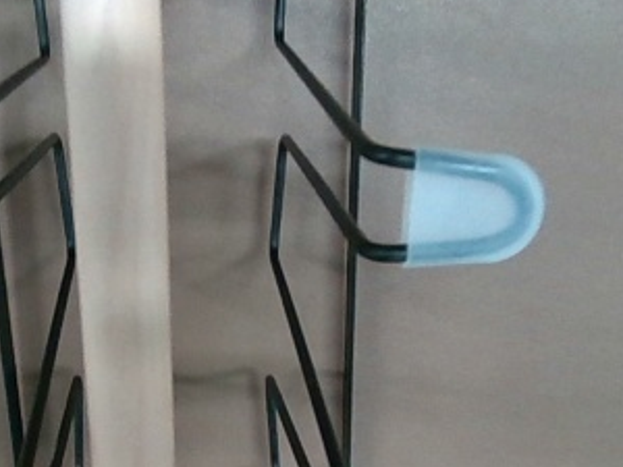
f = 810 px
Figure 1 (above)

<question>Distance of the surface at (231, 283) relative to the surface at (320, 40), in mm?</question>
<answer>91 mm</answer>
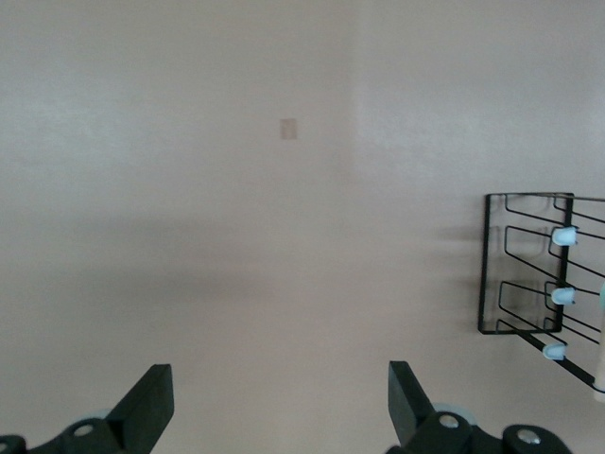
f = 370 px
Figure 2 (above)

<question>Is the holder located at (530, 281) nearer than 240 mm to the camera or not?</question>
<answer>nope</answer>
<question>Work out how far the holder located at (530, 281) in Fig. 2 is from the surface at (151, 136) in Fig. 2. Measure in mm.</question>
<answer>629 mm</answer>
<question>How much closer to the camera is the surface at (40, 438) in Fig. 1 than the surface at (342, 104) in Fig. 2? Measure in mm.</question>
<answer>230 mm</answer>
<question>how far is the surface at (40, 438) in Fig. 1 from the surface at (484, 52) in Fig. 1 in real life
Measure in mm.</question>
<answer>219 mm</answer>
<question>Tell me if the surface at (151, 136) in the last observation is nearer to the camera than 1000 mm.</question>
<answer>yep</answer>
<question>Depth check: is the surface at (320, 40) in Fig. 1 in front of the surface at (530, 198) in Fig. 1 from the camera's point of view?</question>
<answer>nope</answer>
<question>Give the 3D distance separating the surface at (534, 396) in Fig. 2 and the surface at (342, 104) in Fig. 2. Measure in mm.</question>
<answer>577 mm</answer>
